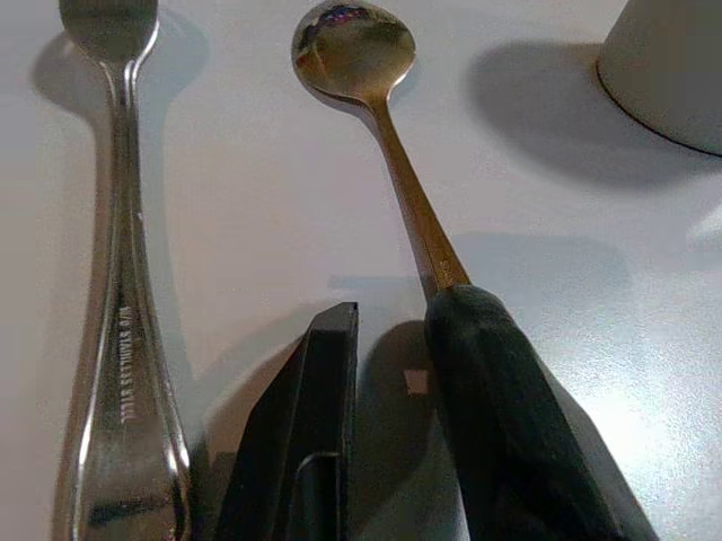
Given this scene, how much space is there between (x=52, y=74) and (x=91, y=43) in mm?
23

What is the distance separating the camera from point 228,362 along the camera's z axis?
0.098 meters

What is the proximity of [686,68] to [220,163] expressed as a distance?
0.141m

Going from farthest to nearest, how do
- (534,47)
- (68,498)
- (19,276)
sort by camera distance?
(534,47), (19,276), (68,498)

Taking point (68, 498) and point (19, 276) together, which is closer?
point (68, 498)

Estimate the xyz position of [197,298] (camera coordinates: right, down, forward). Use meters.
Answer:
(-0.038, 0.006, 0.105)

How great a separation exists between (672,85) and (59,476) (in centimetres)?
18.9

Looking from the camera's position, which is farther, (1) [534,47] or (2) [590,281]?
(1) [534,47]

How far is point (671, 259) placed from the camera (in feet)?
0.416

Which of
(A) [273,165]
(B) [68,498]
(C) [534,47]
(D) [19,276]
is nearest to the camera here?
(B) [68,498]

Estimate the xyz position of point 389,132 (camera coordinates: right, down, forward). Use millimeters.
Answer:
(7, -42, 141)

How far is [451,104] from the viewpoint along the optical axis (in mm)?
155

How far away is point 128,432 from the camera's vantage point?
0.086 metres

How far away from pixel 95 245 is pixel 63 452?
0.155 ft

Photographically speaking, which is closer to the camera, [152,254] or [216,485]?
[216,485]

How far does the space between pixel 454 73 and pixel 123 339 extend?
136mm

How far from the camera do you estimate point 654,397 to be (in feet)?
0.342

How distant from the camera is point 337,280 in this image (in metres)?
0.112

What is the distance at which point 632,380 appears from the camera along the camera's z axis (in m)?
0.106

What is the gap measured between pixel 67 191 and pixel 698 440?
0.159 metres

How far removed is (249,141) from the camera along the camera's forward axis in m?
0.135

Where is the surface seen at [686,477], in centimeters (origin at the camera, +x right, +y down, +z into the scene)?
(6.5, 4.2, 9.6)

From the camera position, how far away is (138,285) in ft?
0.341
